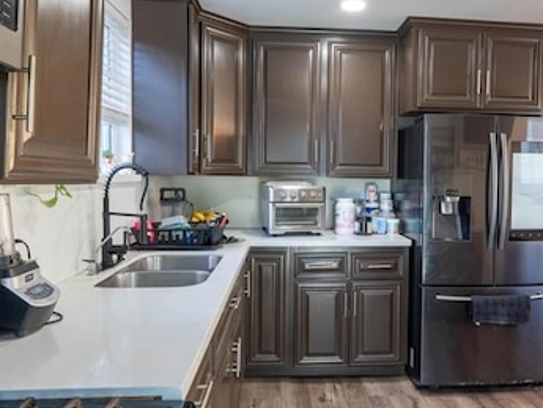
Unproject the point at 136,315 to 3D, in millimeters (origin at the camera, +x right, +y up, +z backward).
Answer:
(-401, -337, -1369)

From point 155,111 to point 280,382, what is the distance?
192 centimetres

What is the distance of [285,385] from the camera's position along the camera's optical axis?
287cm

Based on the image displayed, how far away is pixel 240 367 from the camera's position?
2.18 metres

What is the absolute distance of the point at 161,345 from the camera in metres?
1.12

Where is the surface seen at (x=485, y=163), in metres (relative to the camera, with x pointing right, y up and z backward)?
(1.35, 0.26, -2.52)

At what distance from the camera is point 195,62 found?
2684 millimetres

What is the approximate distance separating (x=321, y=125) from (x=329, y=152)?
0.66 ft

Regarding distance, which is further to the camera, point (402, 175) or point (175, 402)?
point (402, 175)

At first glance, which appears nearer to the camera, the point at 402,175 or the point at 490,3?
the point at 490,3

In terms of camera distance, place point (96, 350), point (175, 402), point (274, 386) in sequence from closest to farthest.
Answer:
point (175, 402) → point (96, 350) → point (274, 386)

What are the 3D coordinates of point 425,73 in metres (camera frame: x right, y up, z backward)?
(1.04, 0.88, -2.72)

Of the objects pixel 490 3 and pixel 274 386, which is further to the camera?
pixel 274 386

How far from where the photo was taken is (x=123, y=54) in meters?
2.53

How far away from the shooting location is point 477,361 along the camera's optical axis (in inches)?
104

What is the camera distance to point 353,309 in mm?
2827

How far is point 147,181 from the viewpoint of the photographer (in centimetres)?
276

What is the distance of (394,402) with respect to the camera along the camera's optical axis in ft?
8.46

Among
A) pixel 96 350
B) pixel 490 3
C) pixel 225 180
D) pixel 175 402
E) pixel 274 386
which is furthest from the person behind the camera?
pixel 225 180

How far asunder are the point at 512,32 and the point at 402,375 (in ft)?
8.08

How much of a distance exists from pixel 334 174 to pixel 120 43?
1598 mm

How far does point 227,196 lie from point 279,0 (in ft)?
4.91

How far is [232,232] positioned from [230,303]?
137 centimetres
